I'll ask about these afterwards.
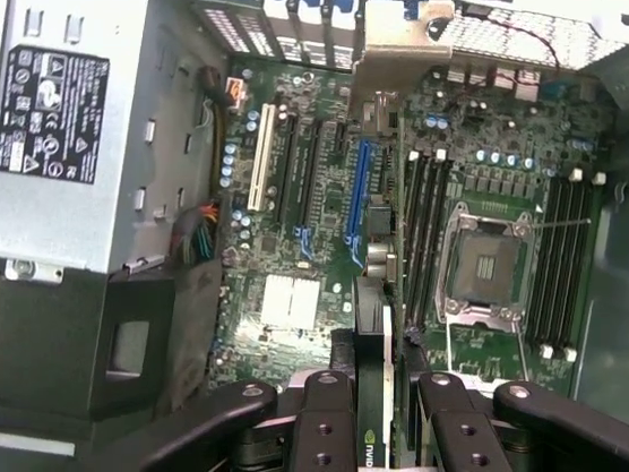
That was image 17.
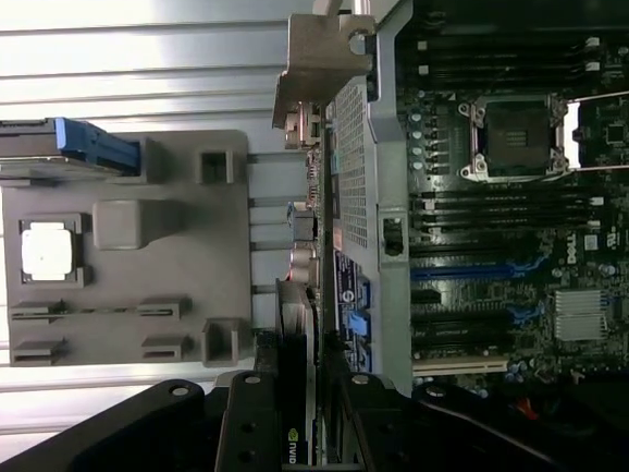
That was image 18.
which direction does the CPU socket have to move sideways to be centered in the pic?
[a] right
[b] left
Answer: [b] left
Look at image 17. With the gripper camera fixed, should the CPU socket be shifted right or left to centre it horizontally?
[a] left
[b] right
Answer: [a] left
